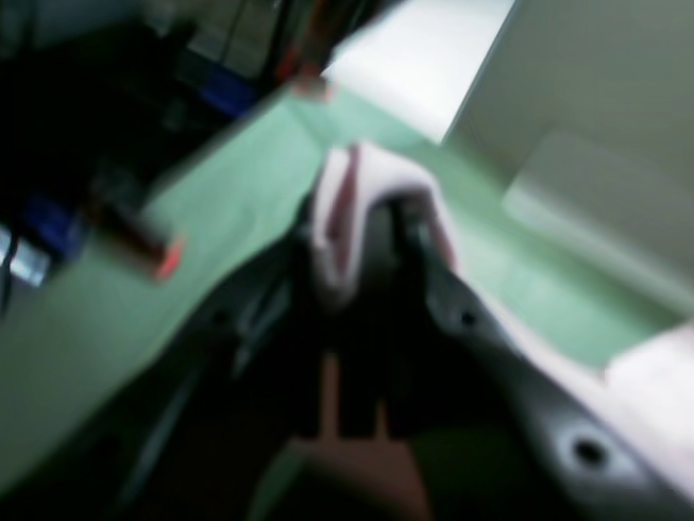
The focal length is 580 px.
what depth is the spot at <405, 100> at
~78.6 centimeters.
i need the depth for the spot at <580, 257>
~66.0 centimeters.
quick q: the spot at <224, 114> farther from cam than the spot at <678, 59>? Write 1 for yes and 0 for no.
1
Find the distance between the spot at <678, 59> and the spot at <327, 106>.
~39.1 centimeters.
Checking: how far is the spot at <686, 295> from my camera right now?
~66.9 centimeters.
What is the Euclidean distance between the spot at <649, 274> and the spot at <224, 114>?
~57.4 centimeters.
